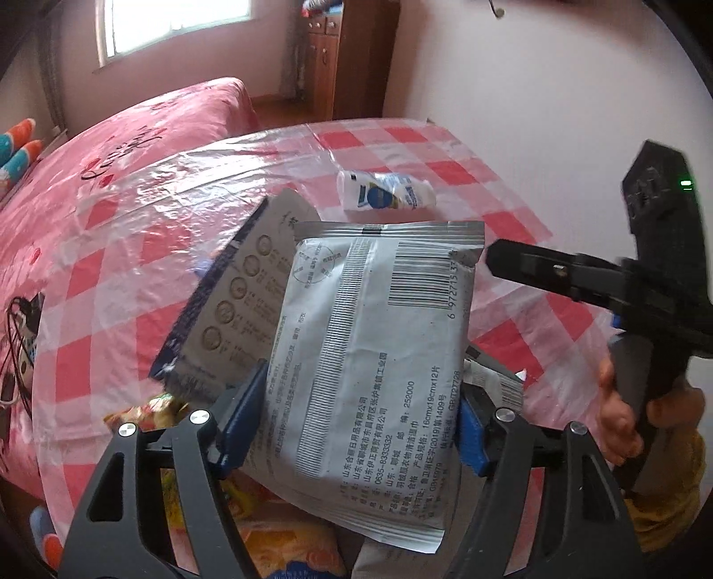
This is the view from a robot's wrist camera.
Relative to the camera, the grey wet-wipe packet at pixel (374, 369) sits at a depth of 9 centimeters.
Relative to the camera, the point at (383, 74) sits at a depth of 115 centimeters.
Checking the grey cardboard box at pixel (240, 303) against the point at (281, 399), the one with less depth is the point at (281, 399).
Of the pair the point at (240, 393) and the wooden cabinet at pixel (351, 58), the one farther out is the wooden cabinet at pixel (351, 58).
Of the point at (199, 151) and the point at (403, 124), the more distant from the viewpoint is the point at (403, 124).
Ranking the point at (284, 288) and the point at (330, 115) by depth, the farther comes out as the point at (330, 115).
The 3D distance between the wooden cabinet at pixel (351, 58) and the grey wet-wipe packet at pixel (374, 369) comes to 154 centimeters.
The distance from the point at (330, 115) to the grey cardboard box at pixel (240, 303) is 157 centimeters.
